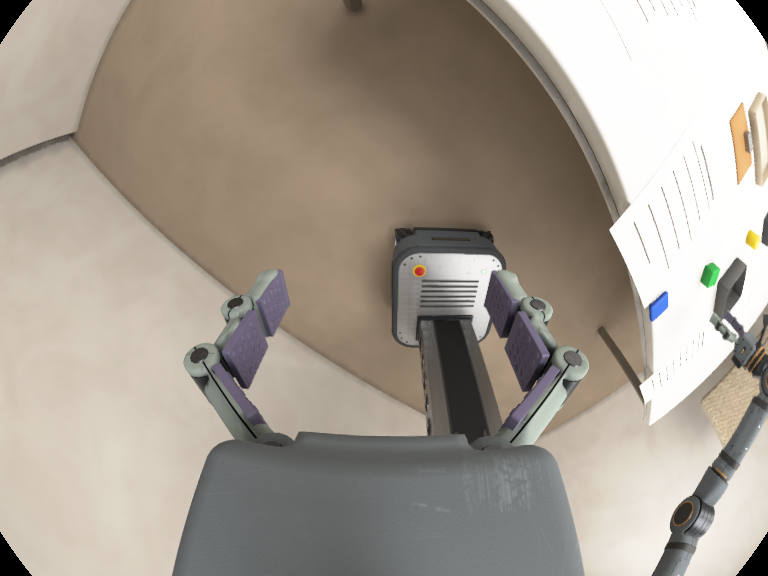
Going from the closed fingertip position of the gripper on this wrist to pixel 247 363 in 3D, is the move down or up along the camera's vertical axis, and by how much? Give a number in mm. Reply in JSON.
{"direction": "down", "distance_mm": 31}

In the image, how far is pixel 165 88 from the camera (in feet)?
2.31

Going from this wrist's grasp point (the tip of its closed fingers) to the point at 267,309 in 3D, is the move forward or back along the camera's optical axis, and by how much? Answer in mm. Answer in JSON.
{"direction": "back", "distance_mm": 24}

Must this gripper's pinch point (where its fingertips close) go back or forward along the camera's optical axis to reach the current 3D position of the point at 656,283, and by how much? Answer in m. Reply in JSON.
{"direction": "forward", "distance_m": 0.216}

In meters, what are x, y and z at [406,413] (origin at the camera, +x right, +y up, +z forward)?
(0.155, -0.865, 1.751)

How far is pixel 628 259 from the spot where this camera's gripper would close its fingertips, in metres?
0.46

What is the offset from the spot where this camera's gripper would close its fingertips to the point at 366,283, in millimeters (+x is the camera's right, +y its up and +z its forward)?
(-82, 20, 1115)

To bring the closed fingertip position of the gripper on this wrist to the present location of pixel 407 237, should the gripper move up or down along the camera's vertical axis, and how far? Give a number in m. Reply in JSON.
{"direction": "up", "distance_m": 0.181}

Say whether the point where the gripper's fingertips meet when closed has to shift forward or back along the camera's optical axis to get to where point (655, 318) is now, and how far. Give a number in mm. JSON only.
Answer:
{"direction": "forward", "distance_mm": 250}

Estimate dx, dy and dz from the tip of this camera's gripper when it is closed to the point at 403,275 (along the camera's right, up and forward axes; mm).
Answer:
(66, 42, 798)

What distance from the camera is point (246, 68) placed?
72.1 centimetres

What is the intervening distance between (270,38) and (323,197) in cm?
71.0

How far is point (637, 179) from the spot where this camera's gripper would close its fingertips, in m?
0.43

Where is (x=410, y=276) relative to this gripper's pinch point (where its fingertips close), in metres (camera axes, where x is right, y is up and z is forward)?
(0.090, 0.039, 0.800)

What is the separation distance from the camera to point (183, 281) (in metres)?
1.09

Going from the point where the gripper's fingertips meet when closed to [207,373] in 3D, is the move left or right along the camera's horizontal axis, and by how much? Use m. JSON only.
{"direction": "left", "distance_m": 0.061}

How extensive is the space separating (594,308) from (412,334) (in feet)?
3.87

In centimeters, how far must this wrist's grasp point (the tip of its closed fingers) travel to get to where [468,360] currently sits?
79.4

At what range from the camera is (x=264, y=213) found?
106.9 centimetres

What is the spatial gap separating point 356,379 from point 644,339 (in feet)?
4.89
